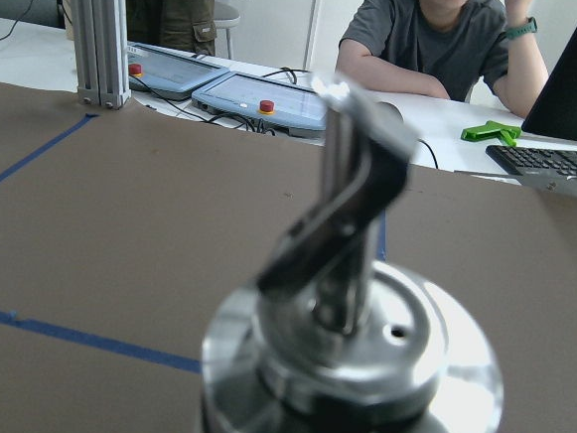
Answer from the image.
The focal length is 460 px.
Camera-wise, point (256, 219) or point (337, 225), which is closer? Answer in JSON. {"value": "point (337, 225)"}
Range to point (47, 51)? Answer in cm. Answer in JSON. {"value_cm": 114.2}
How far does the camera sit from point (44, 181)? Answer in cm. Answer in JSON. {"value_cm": 47.6}
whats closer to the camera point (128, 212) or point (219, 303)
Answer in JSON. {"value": "point (219, 303)"}
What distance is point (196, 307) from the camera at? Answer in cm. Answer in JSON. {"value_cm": 36.3}
